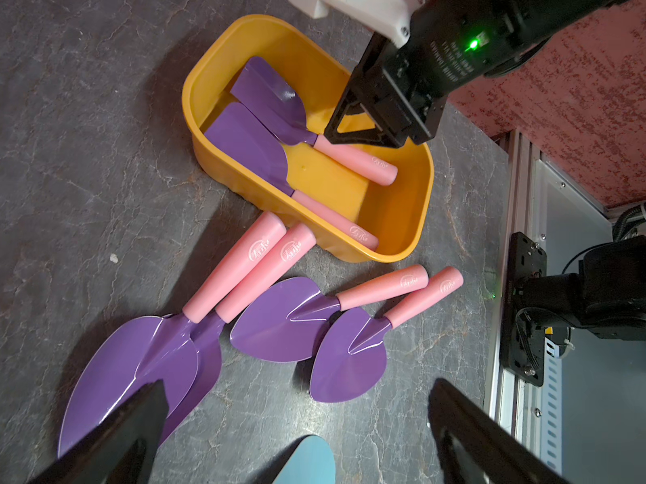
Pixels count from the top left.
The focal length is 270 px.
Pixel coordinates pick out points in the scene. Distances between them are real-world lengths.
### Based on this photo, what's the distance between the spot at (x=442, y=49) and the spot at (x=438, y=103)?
About 4.2 centimeters

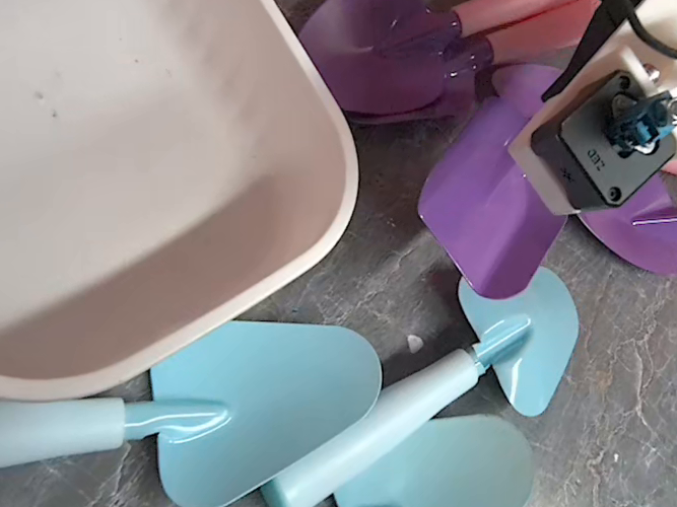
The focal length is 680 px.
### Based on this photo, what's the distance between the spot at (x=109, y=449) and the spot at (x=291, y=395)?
About 6.9 centimeters

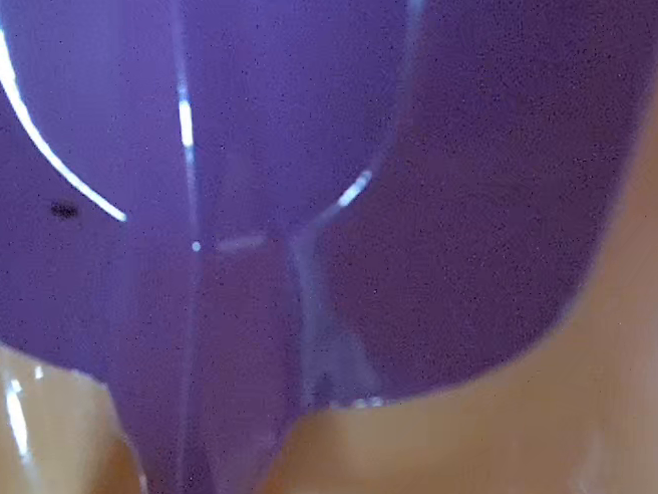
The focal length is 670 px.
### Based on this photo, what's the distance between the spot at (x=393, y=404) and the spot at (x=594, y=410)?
About 2.1 centimeters

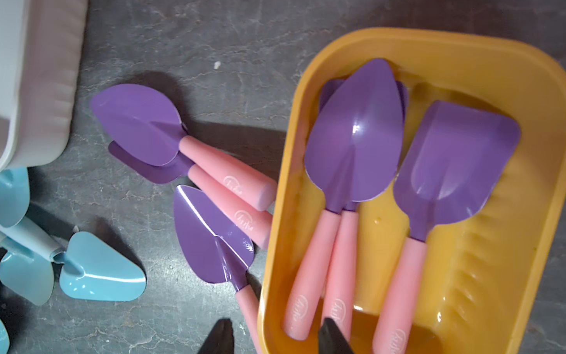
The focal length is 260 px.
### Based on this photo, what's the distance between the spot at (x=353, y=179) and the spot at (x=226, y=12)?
About 18.7 centimeters

